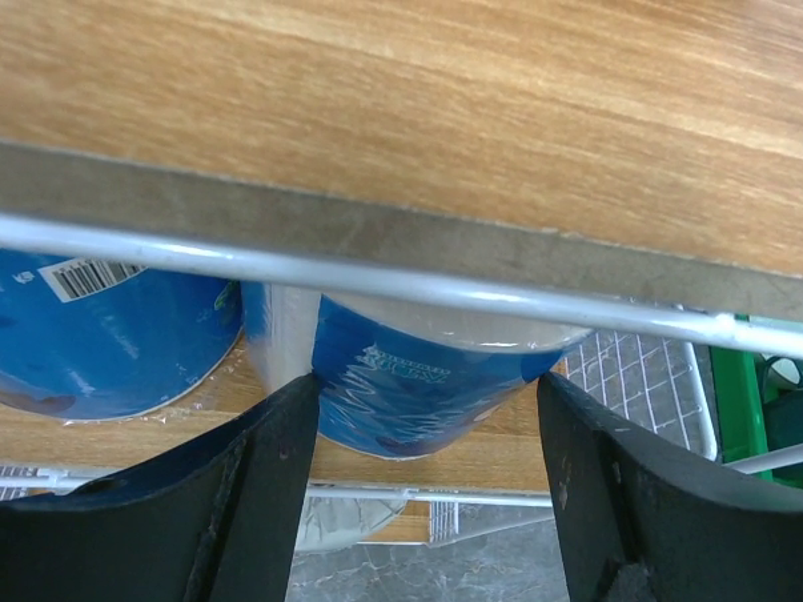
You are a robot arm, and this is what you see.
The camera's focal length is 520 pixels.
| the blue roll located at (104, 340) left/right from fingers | Left 7.7 cm. |
